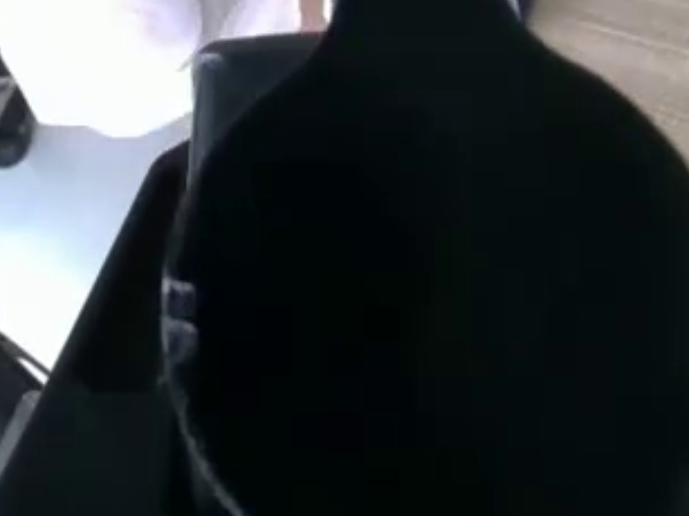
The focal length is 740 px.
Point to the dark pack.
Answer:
(436, 252)

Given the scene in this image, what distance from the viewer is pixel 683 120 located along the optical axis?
34.4 cm

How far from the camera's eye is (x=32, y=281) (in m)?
2.047

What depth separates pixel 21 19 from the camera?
0.477 meters

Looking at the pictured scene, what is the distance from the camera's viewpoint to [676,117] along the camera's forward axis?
34.5 centimetres

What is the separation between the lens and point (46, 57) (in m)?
0.487

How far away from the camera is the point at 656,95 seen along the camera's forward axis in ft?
1.146

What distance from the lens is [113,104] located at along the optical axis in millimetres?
483
